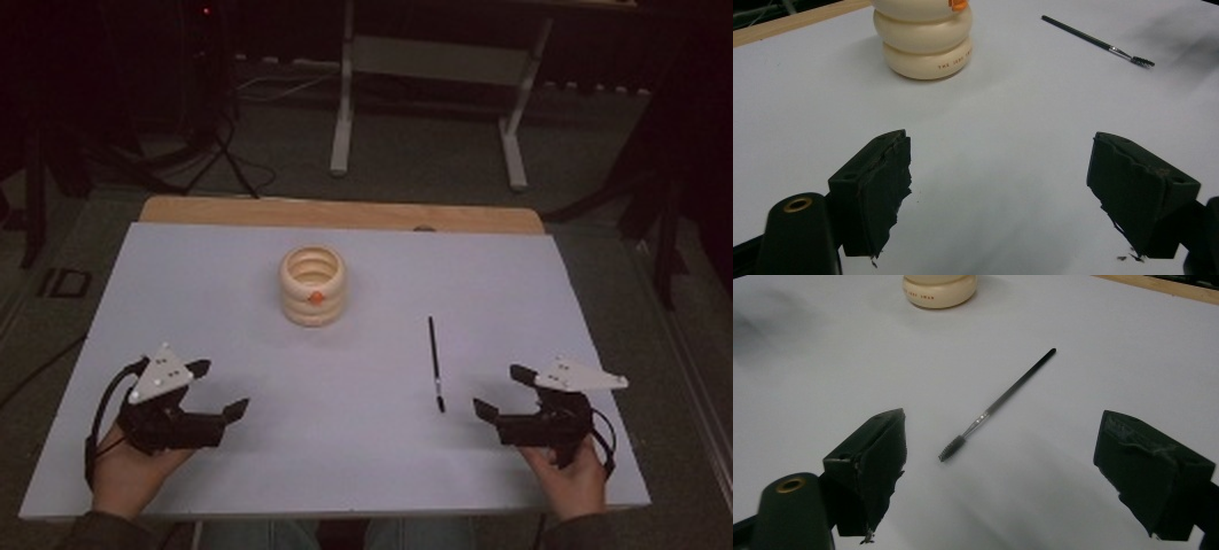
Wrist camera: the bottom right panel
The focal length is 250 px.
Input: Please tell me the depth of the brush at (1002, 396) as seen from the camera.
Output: Maybe 23 cm.
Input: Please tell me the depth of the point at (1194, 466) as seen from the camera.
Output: Maybe 6 cm.
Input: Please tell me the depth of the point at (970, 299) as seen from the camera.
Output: Maybe 35 cm.
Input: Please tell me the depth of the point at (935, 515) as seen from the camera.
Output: Maybe 16 cm.
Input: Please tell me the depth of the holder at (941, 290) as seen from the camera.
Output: Maybe 31 cm.
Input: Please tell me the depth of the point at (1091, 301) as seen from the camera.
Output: Maybe 33 cm.
